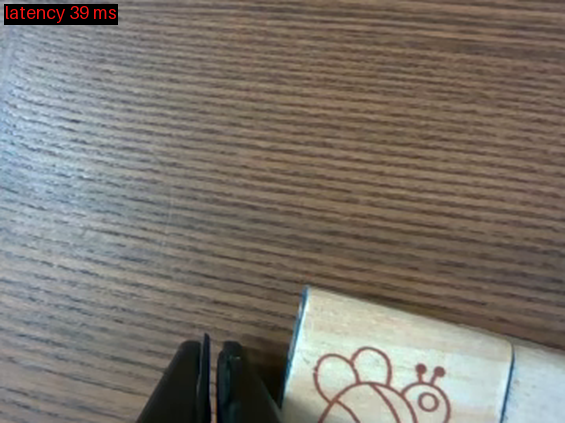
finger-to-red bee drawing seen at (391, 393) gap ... 3 cm.
